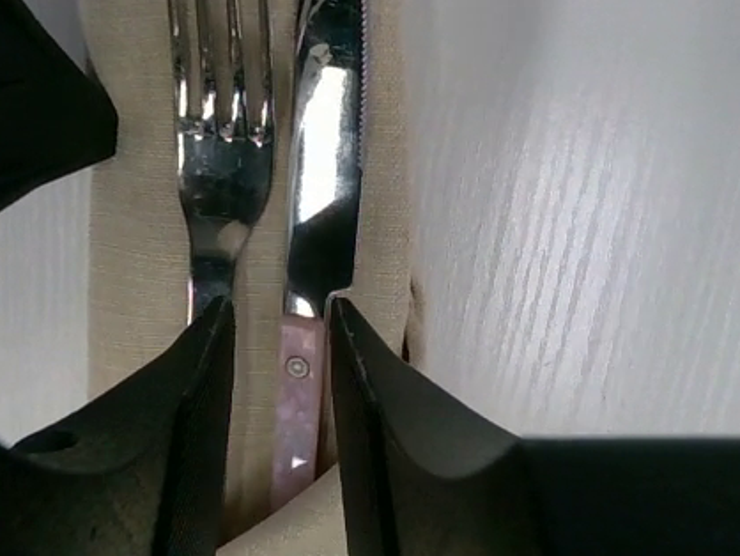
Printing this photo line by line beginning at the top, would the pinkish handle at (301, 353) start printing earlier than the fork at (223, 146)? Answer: no
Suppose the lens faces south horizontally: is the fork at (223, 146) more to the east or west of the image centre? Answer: east
